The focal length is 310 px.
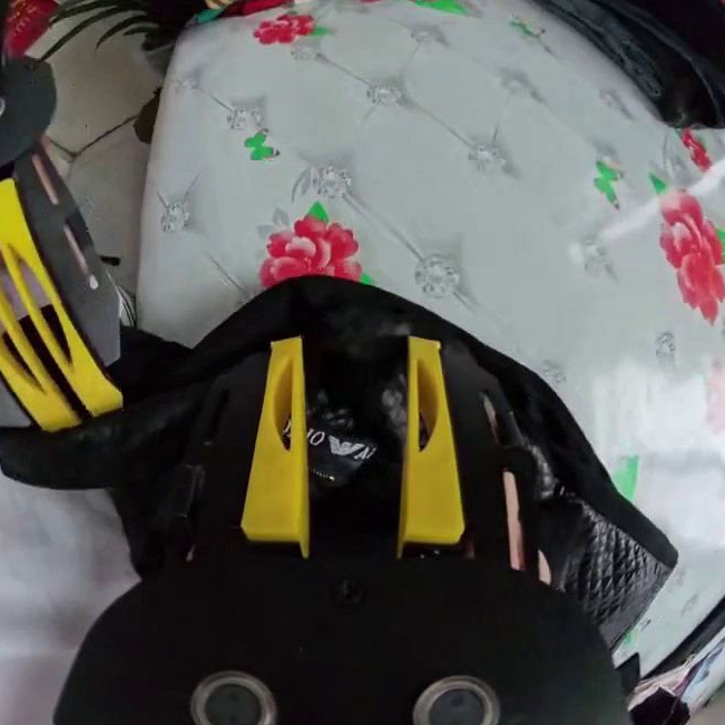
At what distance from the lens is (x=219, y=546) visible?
0.055m

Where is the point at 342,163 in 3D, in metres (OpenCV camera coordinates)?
(-0.014, -0.163, 0.227)

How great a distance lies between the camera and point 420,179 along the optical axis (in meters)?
0.223

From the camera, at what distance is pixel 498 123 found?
0.729ft

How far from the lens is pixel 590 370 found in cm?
21.0

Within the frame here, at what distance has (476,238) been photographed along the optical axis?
22.0cm

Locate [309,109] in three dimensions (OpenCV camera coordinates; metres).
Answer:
(-0.045, -0.232, 0.230)

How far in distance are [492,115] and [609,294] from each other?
0.190 metres

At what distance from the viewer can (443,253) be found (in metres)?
0.221

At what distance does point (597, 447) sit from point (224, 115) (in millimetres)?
443

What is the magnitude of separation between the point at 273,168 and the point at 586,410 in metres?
0.319

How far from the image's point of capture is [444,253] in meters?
0.221

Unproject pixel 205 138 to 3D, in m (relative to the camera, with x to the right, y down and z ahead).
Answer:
(-0.147, -0.214, 0.230)

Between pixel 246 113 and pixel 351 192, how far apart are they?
145 millimetres

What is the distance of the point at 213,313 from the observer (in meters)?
0.225

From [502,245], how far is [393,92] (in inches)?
7.01

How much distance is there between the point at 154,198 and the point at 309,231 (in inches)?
6.43

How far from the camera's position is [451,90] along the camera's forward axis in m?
0.225
